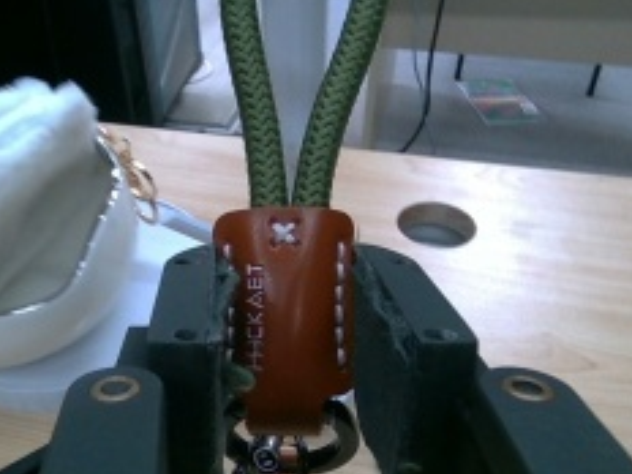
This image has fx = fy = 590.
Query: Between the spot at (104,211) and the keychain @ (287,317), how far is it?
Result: 17.6 centimetres
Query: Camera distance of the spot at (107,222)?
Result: 24.7 centimetres
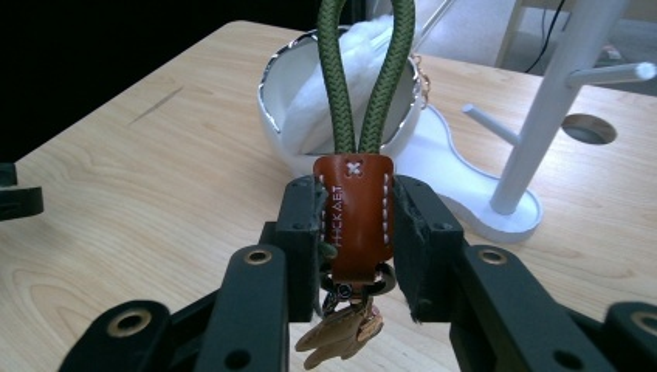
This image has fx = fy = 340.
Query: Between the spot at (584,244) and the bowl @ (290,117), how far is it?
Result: 24.8 centimetres
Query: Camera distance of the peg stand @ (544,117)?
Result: 20.1 centimetres
